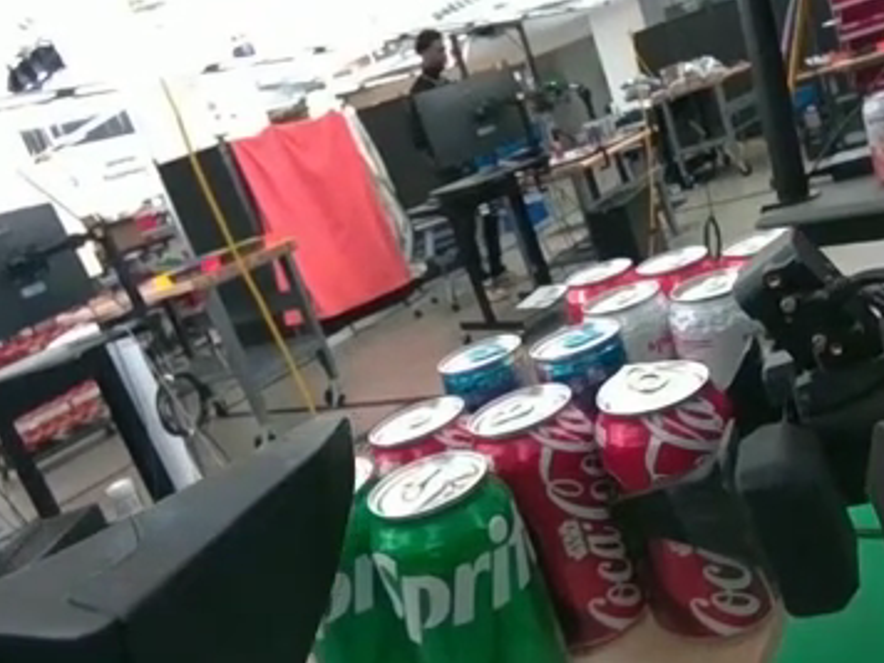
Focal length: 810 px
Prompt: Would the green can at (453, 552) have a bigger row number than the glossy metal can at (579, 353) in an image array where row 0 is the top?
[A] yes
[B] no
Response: A

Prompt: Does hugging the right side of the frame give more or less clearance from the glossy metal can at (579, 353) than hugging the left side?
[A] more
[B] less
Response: B

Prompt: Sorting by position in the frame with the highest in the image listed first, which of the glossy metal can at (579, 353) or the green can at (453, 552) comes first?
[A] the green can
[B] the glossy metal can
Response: B

